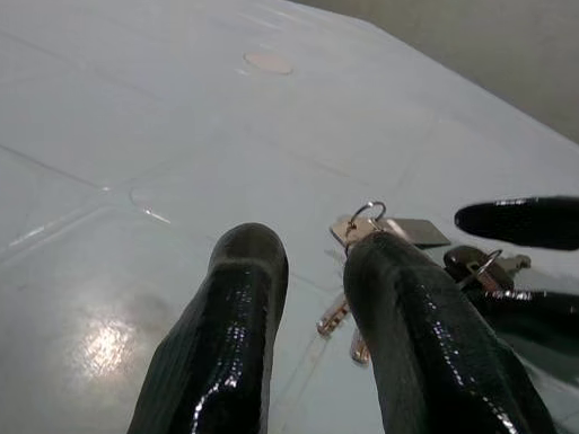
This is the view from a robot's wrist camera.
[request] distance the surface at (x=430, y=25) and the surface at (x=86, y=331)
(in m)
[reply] It comes to 0.930 m.
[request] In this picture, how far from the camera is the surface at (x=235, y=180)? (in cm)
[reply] Estimated at 24.1 cm.
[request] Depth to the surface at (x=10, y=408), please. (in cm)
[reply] About 11.8 cm from the camera.
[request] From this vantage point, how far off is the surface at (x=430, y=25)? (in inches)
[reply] Roughly 35.5 in from the viewpoint.
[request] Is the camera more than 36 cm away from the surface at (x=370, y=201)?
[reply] Nope
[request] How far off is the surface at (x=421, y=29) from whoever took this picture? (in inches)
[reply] The camera is 36.0 in from the surface at (x=421, y=29).
